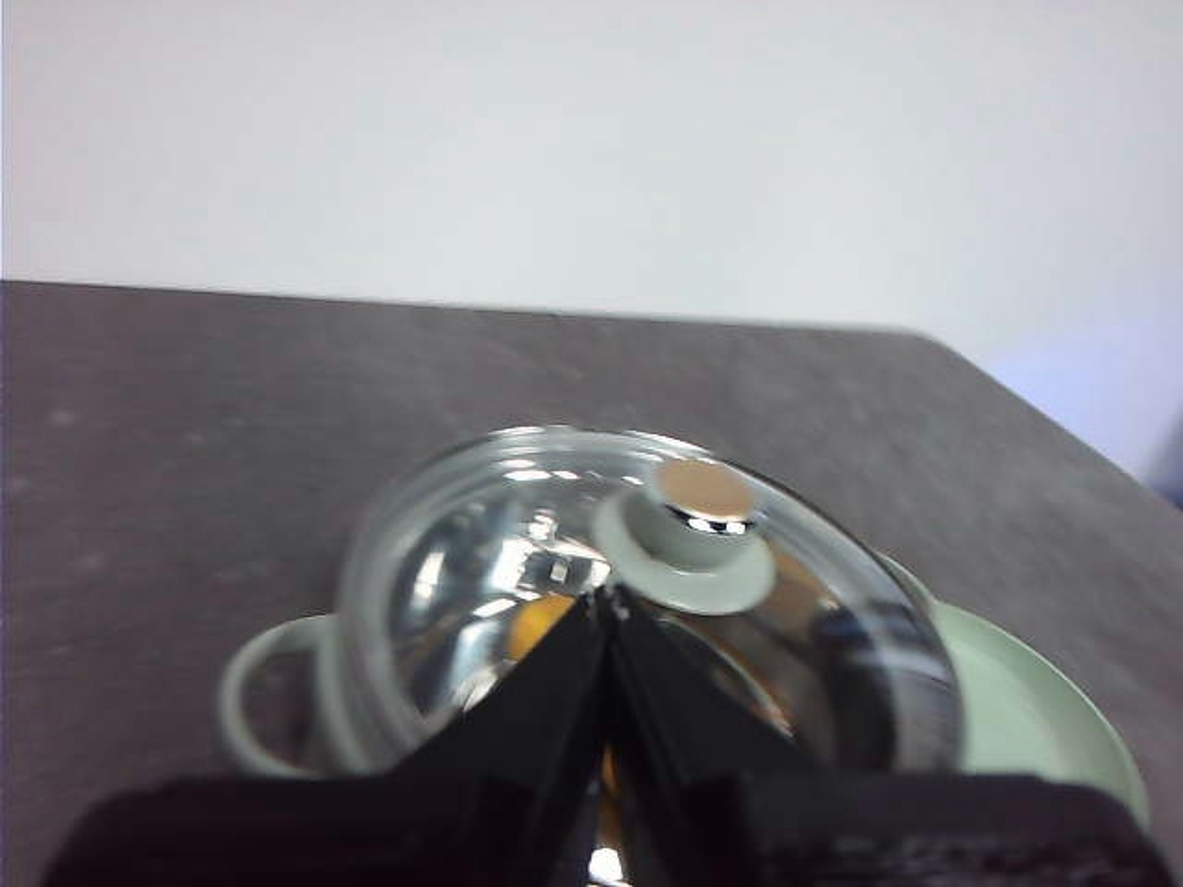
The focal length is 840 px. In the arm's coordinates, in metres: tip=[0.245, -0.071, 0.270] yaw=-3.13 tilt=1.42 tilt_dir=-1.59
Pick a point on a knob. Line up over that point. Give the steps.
Knob: pixel (688, 542)
Spot straight below the gripper: below the picture
Offset right in the picture ≈ 0.047 m
Offset up in the picture ≈ 0.130 m
Picture right, in the arm's axes = (cos(yaw), sin(yaw)) = (cos(-3.13), sin(-3.13)) = (-1.000, -0.012)
Picture up, in the arm's axes = (-sin(yaw), cos(yaw)) = (0.012, -1.000)
Move = offset right × picture right + offset up × picture up = 0.047 × (-1.000, -0.012) + 0.130 × (0.012, -1.000) = (-0.045, -0.131) m
Target = tip + move = (0.245, -0.071) + (-0.045, -0.131) = (0.200, -0.202) m
Distance to move = √((-0.045)² + (-0.131)²) = 0.139 m
Lined up before the move (within 0.02 m)? 0.139 ≥ 0.02, so no
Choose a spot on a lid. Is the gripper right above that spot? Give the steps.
Lid: pixel (555, 592)
Spot straight below the gripper: below the picture
Offset right in the picture ≈ 0.015 m
Offset up in the picture ≈ 0.203 m
Picture right, in the arm's axes = (cos(yaw), sin(yaw)) = (cos(-3.13), sin(-3.13)) = (-1.000, -0.012)
Picture up, in the arm's axes = (-sin(yaw), cos(yaw)) = (0.012, -1.000)
Move = offset right × picture right + offset up × picture up = 0.015 × (-1.000, -0.012) + 0.203 × (0.012, -1.000) = (-0.013, -0.203) m
Target = tip + move = (0.245, -0.071) + (-0.013, -0.203) = (0.232, -0.274) m
Distance to move = √((-0.013)² + (-0.203)²) = 0.203 m
Lined up (within 0.02 m)? 0.203 ≥ 0.02, so no
